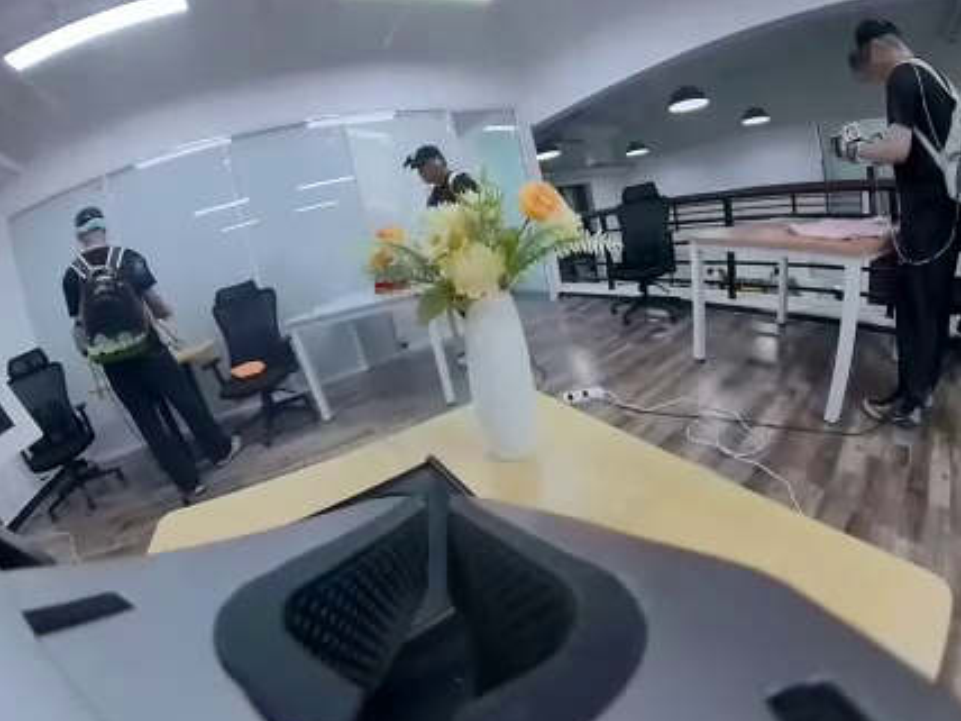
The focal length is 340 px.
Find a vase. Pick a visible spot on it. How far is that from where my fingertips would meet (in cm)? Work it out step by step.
Where the fingertips would meet: at (413, 496), depth ≈ 10.7 cm
Vase: at (501, 373), depth ≈ 32.1 cm
Ahead = object depth - fingertip depth = 32.1 - 10.7 = 21.4 cm
Right of the fingertips ≈ 7.1 cm
Down from the fingertips ≈ -1.8 cm
Total distance = sqrt(ahead^2 + right^2 + down^2) = sqrt(21.4^2 + 7.1^2 + (-1.8)^2) = 22.6 cm
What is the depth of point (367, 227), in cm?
294.8
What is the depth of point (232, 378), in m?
2.16
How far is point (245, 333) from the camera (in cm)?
228.3
